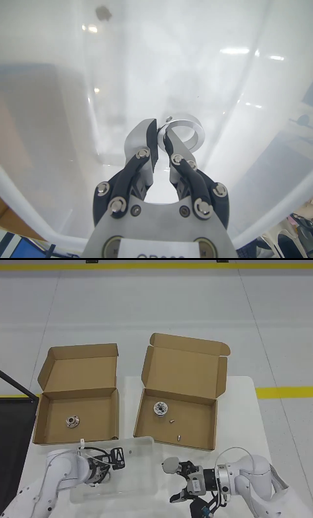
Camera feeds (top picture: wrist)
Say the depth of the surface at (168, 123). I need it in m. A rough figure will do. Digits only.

0.13

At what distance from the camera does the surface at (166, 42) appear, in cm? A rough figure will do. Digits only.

10

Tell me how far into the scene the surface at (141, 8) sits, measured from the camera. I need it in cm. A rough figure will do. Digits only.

9

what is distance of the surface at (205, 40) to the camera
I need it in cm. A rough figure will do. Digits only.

10

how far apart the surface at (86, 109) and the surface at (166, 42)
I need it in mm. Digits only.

109

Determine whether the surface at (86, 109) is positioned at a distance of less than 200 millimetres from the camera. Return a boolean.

True

